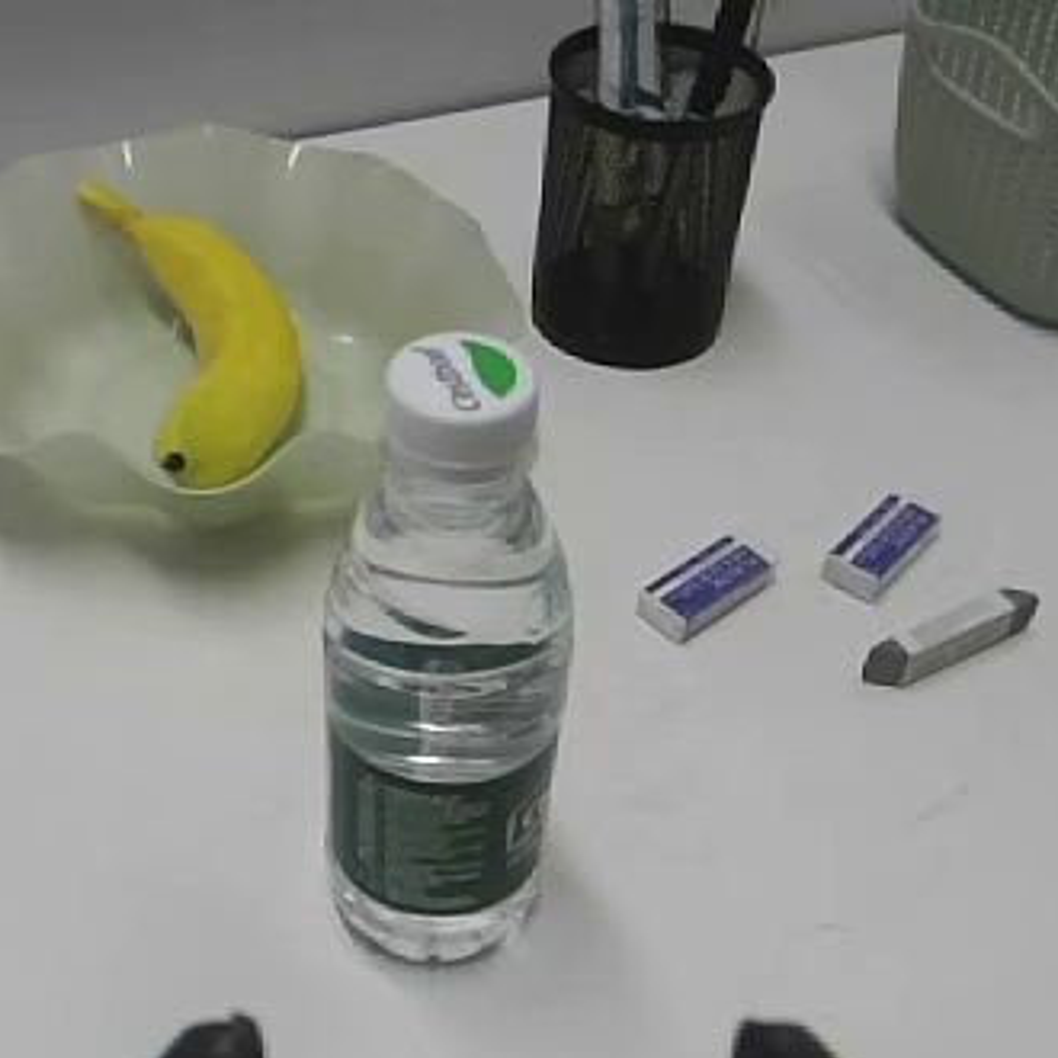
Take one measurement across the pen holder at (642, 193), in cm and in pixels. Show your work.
True size ≈ 7.3 cm
Opposite edges: (543, 188), (741, 203)
Size in pixels = √((741 - 543)² + (203 - 188)²) = 199 px
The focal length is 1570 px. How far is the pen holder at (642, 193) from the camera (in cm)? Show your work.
Distance = focal length × true size / size in pixels = 1570 × 7.3 / 199 = 57.6 cm
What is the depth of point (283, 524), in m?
0.54
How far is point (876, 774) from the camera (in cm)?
47.5
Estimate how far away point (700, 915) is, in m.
0.44
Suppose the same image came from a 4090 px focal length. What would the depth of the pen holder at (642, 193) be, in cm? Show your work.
Distance = focal length × true size / size in pixels = 4090 × 7.3 / 199 = 150.0 cm
